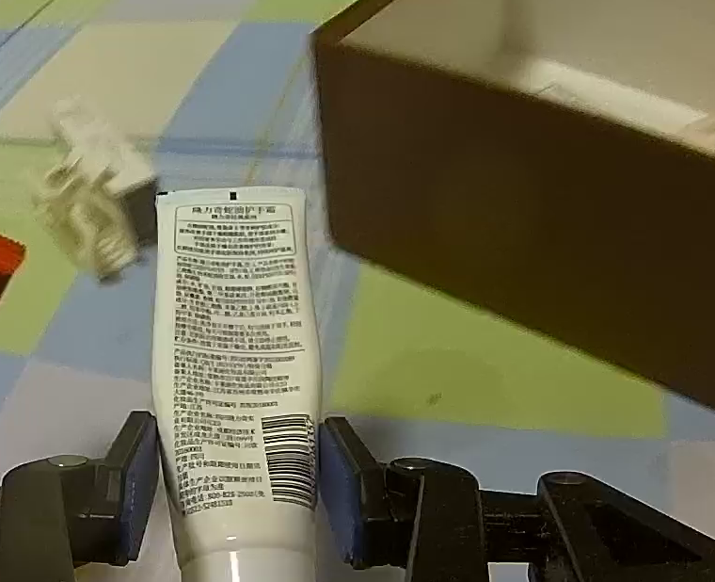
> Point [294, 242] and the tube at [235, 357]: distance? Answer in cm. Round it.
4
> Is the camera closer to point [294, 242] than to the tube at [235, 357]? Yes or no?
no
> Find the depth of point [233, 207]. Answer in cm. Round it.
18
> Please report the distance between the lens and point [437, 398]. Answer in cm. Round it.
30
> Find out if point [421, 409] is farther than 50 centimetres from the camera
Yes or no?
no
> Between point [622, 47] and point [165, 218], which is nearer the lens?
point [165, 218]
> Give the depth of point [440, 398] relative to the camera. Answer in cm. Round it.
30
